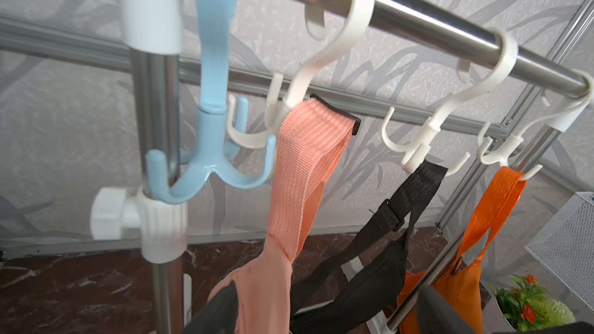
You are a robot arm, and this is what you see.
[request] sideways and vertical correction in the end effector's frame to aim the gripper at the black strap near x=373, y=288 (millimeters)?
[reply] right: 80, down: 286
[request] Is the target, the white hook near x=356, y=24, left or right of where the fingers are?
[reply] right
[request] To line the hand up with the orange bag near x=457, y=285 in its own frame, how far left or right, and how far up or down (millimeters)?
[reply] right: 201, down: 248
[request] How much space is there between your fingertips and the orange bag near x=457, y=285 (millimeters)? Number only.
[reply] 373
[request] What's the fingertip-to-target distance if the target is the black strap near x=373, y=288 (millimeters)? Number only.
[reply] 368
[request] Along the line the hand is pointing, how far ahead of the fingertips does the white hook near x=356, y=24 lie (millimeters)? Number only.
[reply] 73
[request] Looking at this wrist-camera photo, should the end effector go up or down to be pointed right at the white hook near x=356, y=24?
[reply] up
